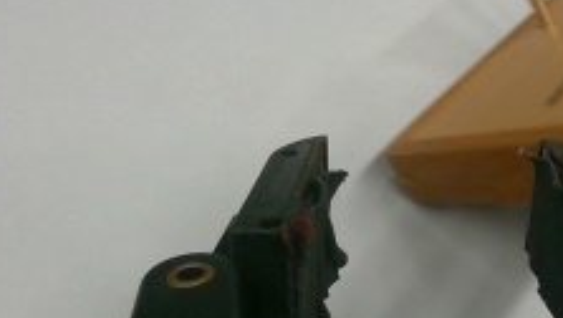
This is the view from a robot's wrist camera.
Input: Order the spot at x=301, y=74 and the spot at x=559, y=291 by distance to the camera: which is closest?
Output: the spot at x=559, y=291
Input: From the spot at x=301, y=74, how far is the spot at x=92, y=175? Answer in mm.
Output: 85 mm
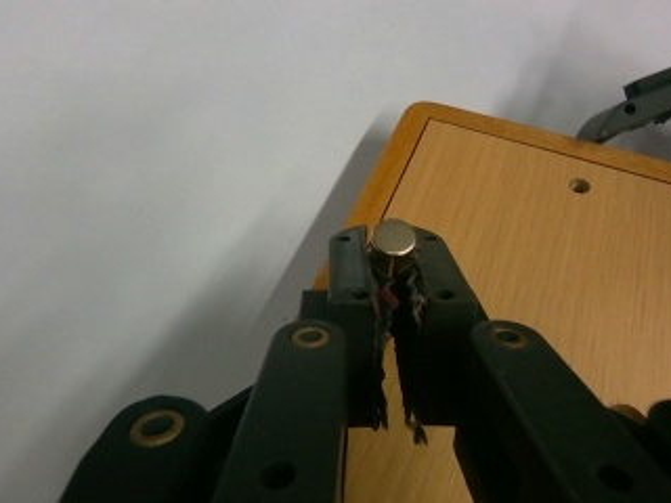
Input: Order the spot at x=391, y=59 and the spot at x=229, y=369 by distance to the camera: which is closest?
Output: the spot at x=229, y=369
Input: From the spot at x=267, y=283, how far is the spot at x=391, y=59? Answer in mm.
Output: 115 mm
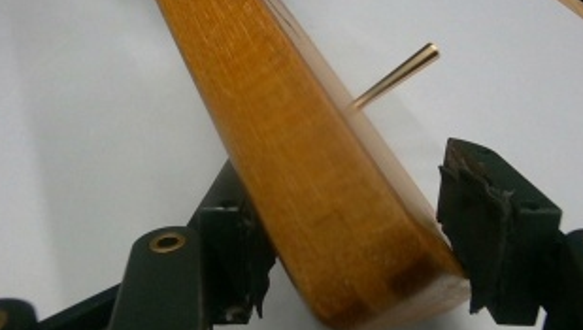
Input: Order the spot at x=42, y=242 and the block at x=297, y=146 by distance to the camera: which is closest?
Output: the block at x=297, y=146
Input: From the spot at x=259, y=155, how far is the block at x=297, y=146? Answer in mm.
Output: 8 mm
